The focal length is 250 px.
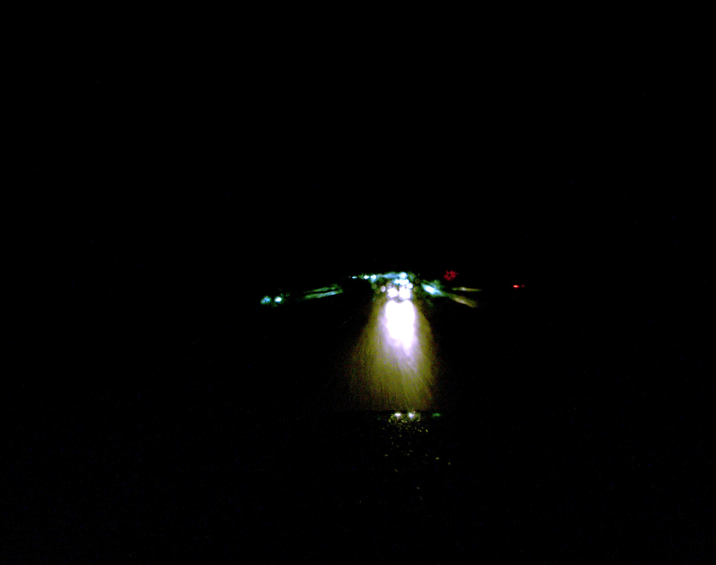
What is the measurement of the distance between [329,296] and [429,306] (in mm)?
11428

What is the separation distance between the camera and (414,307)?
15342mm

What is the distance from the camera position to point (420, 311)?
13266mm

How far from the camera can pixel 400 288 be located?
22.3 m

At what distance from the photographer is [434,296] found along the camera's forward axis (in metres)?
21.7

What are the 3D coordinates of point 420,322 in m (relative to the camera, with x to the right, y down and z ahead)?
(2.40, 1.48, 9.94)

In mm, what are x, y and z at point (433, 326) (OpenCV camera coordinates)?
(2667, 1489, 9032)

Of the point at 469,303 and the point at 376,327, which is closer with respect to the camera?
the point at 376,327

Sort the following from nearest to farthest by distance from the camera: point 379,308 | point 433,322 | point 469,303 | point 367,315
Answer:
point 433,322 < point 469,303 < point 367,315 < point 379,308

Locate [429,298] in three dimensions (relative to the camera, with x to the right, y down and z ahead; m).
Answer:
(5.61, 1.07, 20.06)

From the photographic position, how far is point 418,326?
9.04 m

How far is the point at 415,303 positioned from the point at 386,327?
353 inches

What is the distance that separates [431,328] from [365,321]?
9.14 feet

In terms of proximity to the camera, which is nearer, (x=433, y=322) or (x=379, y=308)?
(x=433, y=322)

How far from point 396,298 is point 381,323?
41.6ft

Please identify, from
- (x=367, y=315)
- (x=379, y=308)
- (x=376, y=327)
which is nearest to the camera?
(x=376, y=327)

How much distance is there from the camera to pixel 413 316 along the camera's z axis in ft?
38.3

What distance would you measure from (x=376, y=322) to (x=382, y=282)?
50268mm

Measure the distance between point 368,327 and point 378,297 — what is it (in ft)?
45.3

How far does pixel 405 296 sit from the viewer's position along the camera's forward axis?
22525 mm

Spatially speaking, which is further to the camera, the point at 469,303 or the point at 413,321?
the point at 469,303

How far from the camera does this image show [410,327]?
8.94 metres

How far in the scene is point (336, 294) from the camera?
25067 mm
